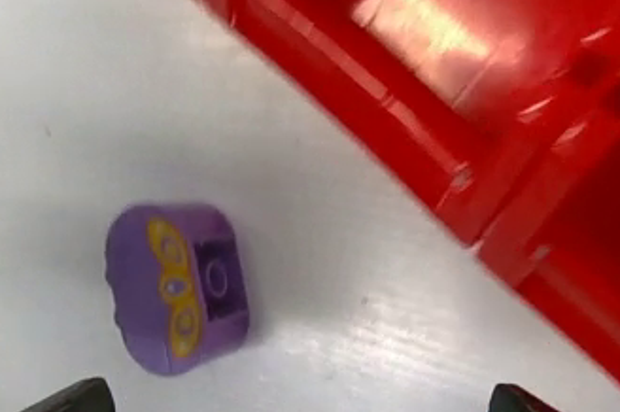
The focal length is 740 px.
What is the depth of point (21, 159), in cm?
32.1
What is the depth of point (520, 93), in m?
0.23
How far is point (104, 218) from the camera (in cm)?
30.8
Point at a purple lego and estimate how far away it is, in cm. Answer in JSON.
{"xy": [176, 278], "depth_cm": 26.0}
